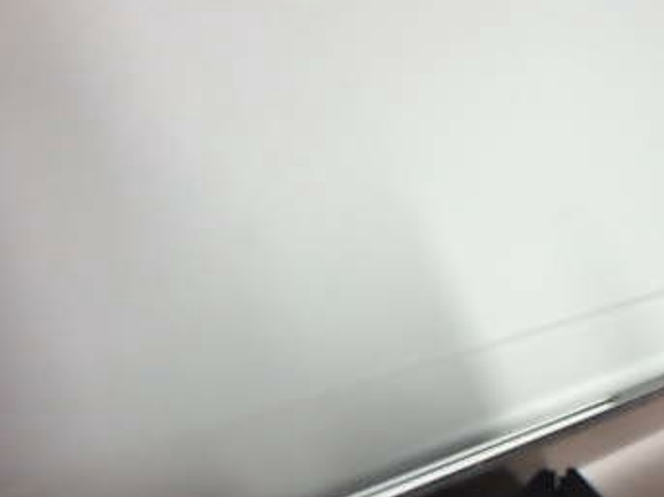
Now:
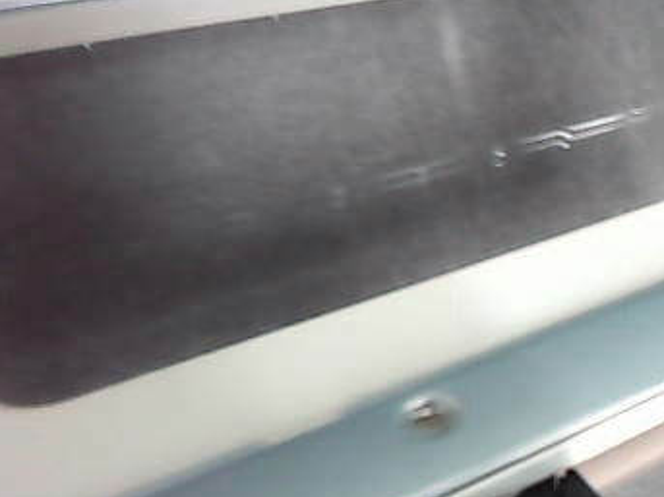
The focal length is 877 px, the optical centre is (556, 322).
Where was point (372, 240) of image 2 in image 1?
out of view
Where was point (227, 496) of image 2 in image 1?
out of view
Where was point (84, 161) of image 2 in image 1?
out of view
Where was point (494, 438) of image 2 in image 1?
out of view
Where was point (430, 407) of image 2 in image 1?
out of view
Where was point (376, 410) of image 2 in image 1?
out of view
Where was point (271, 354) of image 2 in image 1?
out of view
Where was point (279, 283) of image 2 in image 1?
out of view
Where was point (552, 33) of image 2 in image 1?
out of view
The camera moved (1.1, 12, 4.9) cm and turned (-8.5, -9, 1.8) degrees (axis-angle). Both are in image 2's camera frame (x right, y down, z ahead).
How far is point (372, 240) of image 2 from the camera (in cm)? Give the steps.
In image 1: out of view, so can't triangulate
Depth: about 16.2 cm
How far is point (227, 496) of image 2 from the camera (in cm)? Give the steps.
In image 1: out of view, so can't triangulate
Depth: about 11.7 cm
